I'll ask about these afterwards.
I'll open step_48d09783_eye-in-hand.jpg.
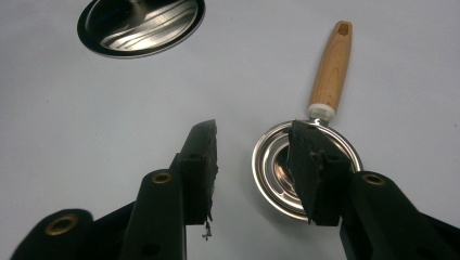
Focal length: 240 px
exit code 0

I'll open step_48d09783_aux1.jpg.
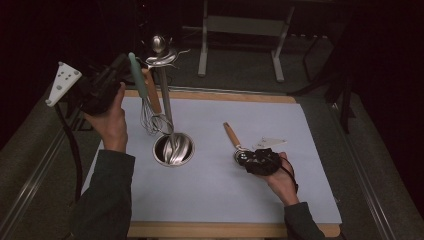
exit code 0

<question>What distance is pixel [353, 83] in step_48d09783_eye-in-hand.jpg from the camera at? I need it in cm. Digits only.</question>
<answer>20.9</answer>
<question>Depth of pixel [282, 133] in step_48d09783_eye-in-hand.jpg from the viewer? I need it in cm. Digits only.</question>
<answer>17.2</answer>
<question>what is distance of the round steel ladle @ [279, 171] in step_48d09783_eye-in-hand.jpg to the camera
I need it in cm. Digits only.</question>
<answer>15.7</answer>
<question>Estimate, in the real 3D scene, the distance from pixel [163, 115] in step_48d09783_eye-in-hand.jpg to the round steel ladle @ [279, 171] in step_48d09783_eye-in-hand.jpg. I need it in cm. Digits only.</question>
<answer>10.8</answer>
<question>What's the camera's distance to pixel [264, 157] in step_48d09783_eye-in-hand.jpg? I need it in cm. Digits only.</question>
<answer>16.3</answer>
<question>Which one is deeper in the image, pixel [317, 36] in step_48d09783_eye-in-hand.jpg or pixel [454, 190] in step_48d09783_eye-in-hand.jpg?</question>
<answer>pixel [317, 36] in step_48d09783_eye-in-hand.jpg</answer>
